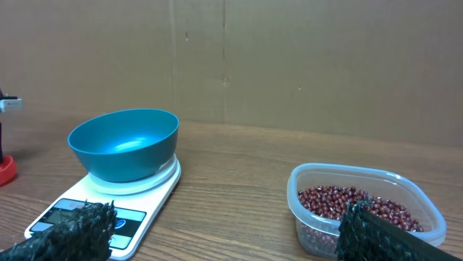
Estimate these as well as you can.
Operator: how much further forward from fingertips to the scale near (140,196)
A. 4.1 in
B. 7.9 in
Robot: B
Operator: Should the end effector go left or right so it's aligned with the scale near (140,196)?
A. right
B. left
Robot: B
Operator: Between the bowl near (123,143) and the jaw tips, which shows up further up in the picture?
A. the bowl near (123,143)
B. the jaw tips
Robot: A
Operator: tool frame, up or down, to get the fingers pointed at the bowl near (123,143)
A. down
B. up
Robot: A
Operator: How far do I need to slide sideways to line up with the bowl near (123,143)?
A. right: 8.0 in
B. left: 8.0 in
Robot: B
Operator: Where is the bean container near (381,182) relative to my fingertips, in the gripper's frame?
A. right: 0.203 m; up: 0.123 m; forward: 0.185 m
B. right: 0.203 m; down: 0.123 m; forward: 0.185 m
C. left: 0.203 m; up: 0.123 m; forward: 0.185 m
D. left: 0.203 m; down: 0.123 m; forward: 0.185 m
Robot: B
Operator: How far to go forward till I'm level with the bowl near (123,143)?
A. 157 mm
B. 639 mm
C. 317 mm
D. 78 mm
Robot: C
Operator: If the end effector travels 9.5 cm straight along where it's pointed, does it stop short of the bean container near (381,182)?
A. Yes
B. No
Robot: A
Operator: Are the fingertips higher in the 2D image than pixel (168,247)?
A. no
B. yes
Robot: B
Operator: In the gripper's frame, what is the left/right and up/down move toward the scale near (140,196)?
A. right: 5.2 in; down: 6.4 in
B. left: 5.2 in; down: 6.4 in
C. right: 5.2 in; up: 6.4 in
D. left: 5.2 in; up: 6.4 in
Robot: B
